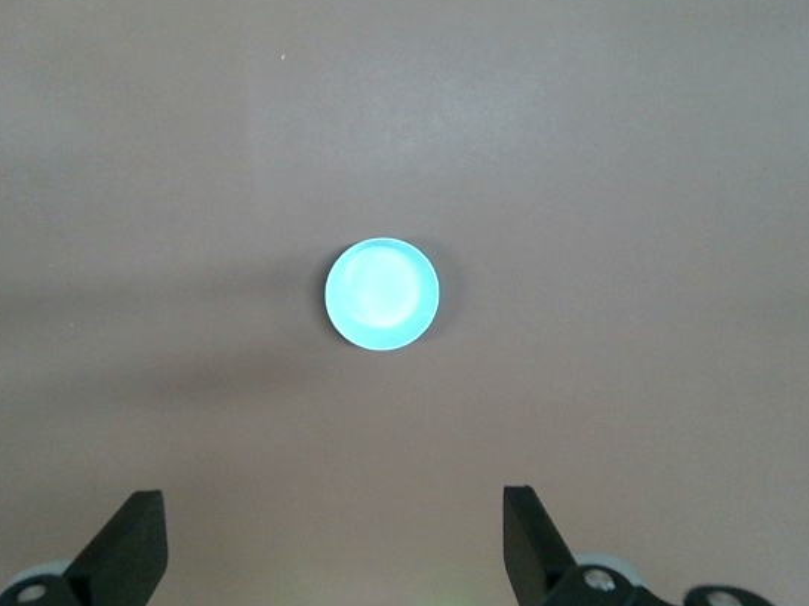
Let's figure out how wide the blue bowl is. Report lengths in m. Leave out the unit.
0.124
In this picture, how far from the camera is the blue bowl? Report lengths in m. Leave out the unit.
0.638
